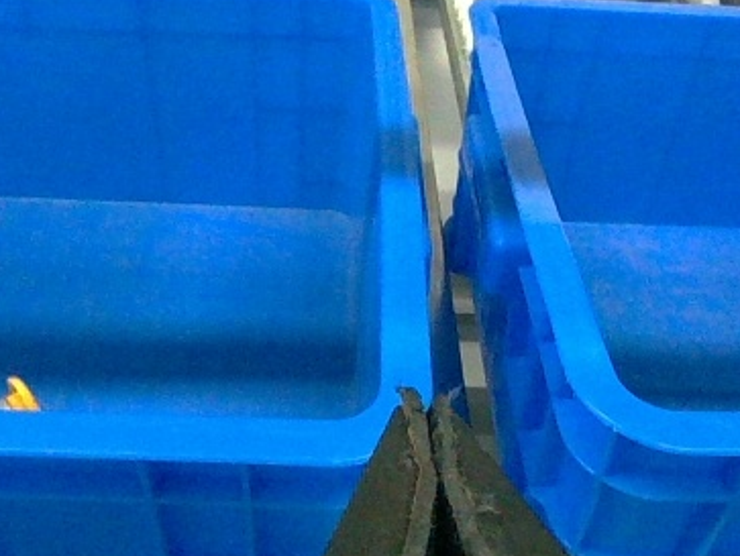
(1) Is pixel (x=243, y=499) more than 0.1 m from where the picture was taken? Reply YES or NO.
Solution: YES
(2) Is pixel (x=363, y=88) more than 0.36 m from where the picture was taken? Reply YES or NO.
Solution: YES
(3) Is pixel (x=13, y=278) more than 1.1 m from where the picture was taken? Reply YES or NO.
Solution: NO
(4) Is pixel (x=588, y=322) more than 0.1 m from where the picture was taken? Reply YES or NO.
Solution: YES
